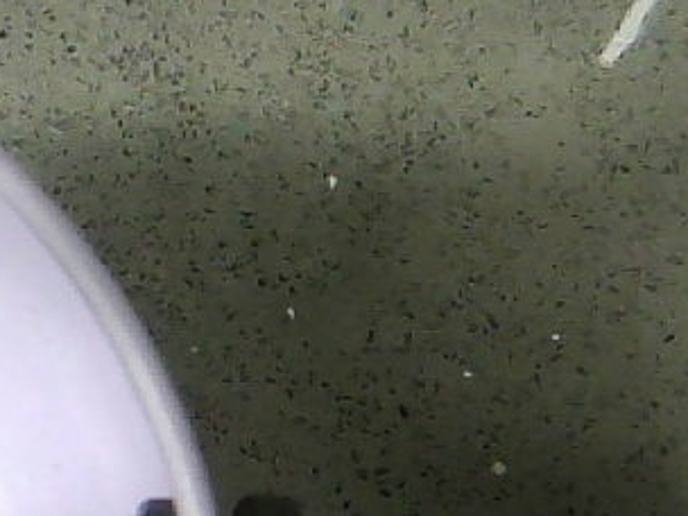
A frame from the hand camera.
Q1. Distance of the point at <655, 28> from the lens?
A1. Around 32.3 centimetres.

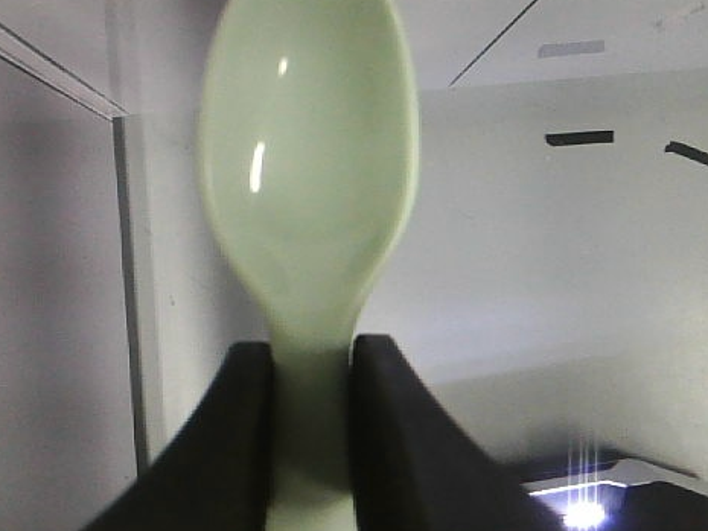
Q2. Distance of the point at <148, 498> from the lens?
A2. Around 7.6 centimetres.

